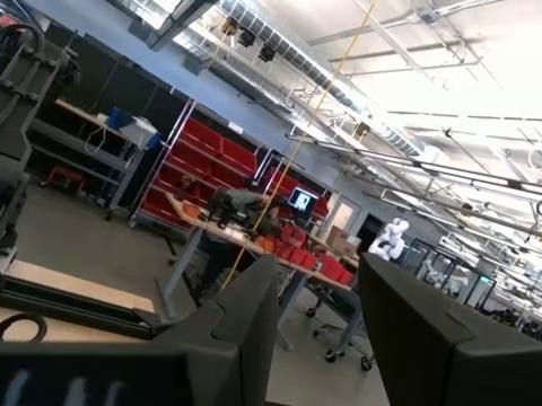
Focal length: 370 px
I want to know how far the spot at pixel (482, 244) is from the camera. about 5.02 metres
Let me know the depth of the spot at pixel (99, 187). about 4.43 metres
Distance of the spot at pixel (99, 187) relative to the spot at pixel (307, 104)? about 2.87 metres
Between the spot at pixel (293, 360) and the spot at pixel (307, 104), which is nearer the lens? the spot at pixel (293, 360)
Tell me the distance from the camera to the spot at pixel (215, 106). about 4.87 metres
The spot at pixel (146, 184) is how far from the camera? about 4.51 metres
